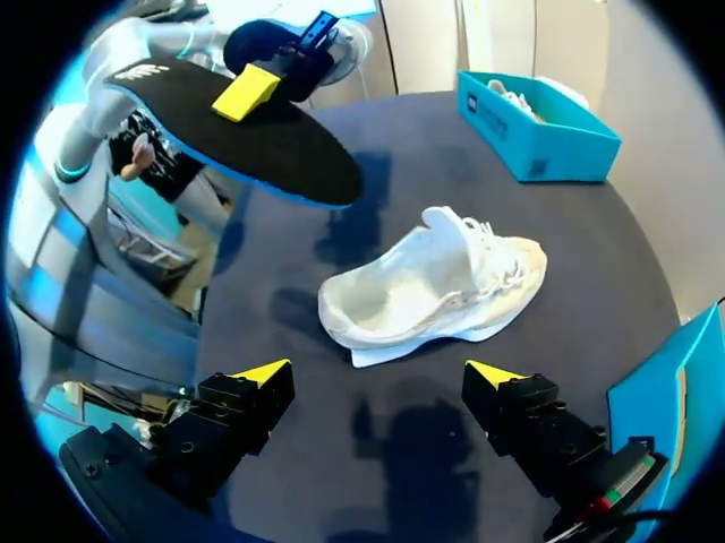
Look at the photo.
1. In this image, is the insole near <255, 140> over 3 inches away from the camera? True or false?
true
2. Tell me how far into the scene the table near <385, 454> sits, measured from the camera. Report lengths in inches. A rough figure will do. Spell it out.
nine inches
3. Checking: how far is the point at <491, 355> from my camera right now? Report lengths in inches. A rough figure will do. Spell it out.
ten inches
